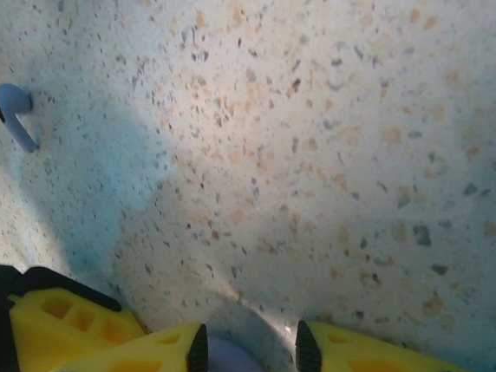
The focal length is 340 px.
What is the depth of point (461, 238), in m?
0.067
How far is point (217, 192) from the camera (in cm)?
10.3
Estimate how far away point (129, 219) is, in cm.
13.3
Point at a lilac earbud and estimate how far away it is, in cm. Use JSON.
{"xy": [14, 101], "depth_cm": 15.7}
